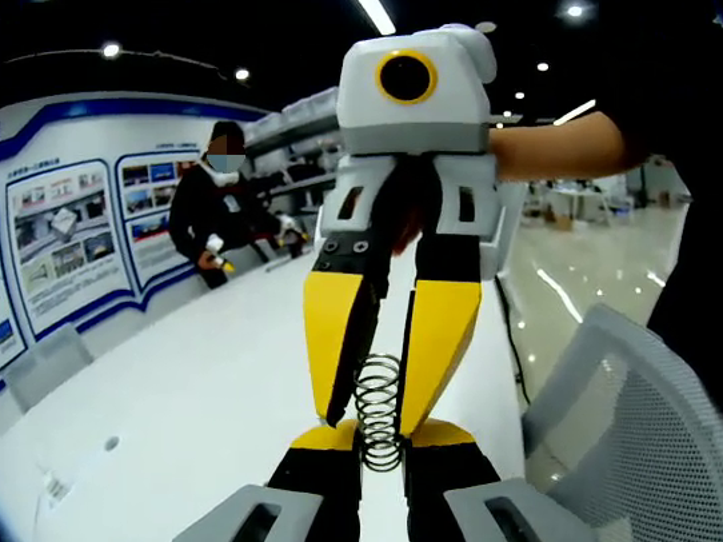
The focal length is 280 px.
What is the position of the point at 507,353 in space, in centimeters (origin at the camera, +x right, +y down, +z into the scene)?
(23.5, 13.0, 39.8)

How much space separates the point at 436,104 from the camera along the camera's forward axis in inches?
4.37

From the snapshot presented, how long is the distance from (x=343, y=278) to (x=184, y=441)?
41.8cm

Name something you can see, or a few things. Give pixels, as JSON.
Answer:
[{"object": "small coiled steel spring", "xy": [378, 407]}]

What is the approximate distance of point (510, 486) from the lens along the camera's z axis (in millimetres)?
47

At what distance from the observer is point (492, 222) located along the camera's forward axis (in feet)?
0.326

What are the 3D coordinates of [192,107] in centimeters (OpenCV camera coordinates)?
(-170.3, -166.5, 212.4)

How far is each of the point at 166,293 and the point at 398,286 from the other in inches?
82.56

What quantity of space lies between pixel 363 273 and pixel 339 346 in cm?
2.7

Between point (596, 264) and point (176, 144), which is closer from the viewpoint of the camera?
point (176, 144)

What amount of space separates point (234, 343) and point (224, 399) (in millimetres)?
227

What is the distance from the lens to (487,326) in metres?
0.493

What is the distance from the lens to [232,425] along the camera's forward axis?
0.344 meters

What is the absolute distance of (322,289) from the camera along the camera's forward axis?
0.310ft

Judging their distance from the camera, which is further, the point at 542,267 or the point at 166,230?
the point at 542,267

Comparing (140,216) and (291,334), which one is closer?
(291,334)

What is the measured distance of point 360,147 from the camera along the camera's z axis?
14.2 cm

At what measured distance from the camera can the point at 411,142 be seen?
131 millimetres
